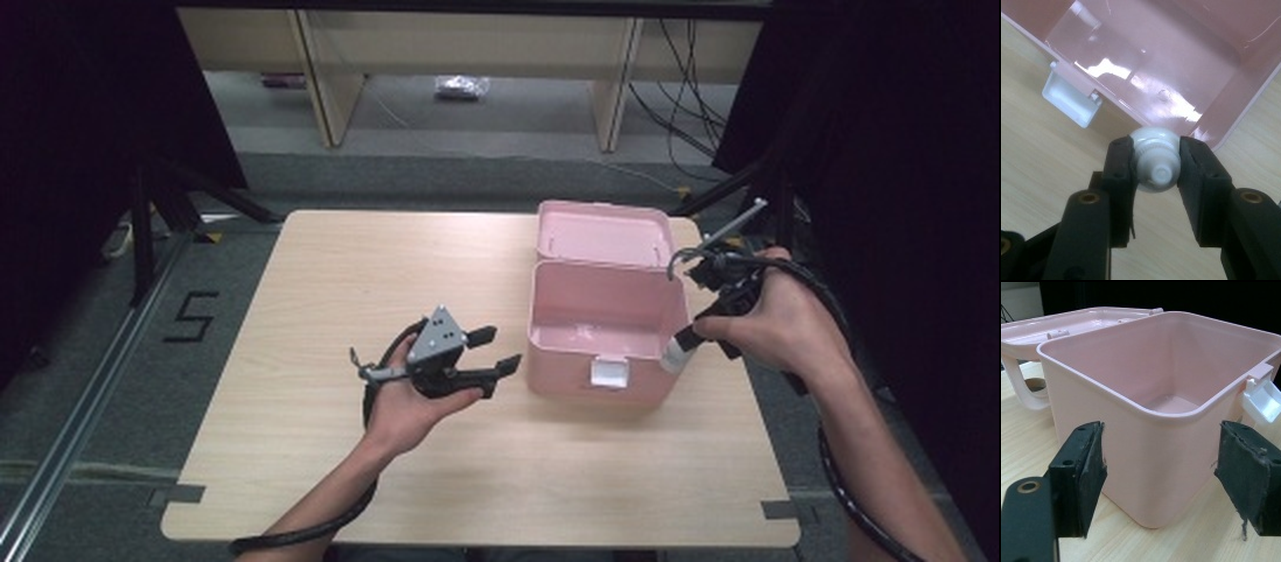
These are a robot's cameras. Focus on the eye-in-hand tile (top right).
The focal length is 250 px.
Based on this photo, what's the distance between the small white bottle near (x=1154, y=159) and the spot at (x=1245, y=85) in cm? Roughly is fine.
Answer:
16 cm.
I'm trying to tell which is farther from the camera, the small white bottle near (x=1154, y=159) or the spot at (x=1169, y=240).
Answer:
The spot at (x=1169, y=240).
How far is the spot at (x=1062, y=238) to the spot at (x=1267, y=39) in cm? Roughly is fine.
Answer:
27 cm.
